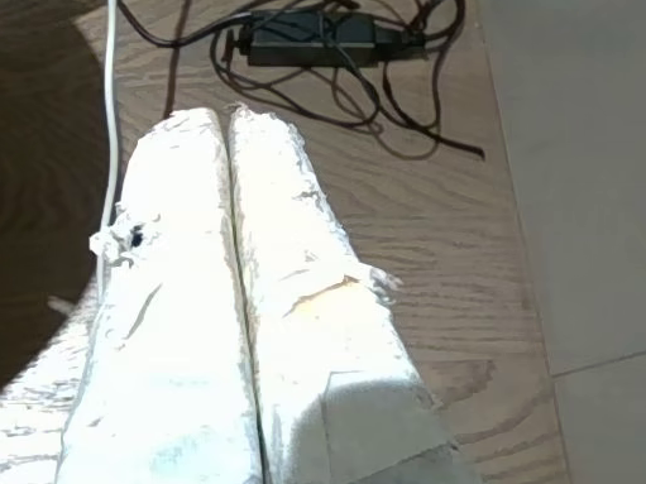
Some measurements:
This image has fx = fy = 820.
1. How far away does the spot at (186, 42) sit from the point where this was shot, in m? No need to be exact. Tell me briefly.
Somewhere near 0.79 m.
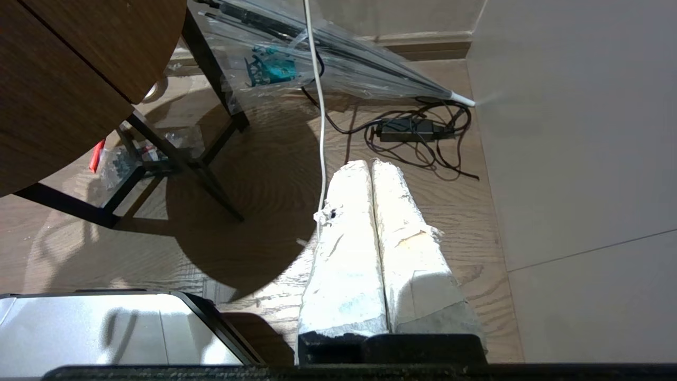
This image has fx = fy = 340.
2. How far away does the black power adapter @ (408, 129) sit from the point where this was shot, in m? No need to be exact. Tell me briefly.
Somewhere near 0.77 m.
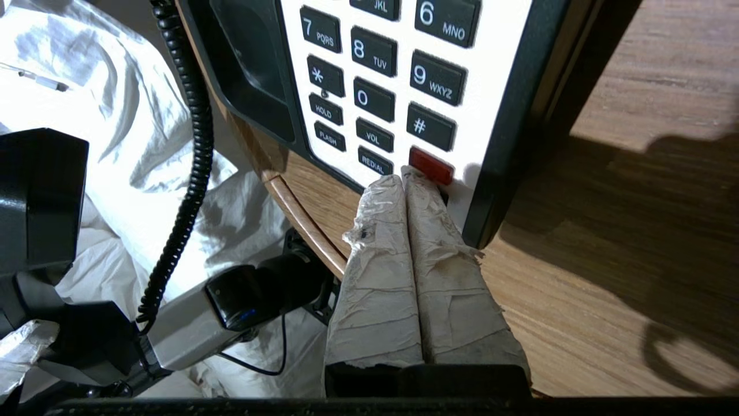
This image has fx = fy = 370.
3. How far away does the red key @ (430, 165) sit from the point where this was shot, in m? No need to be exact. Tell me briefly.
Somewhere near 0.11 m.
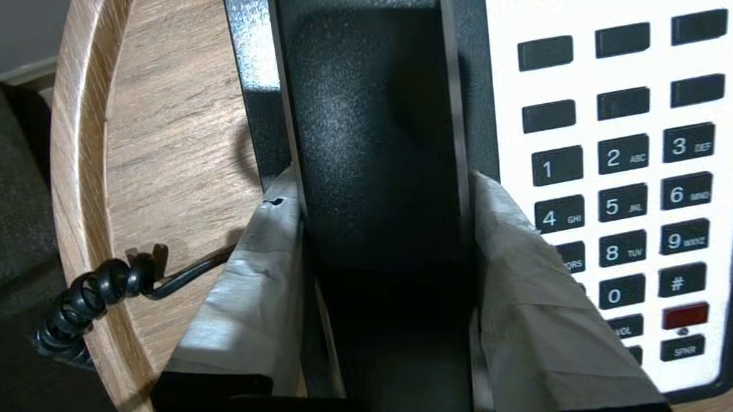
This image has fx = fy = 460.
4. How far away does the phone handset @ (378, 120) sit from the point where this was shot, in m? No need to be exact. Tell me briefly.
Somewhere near 0.09 m.
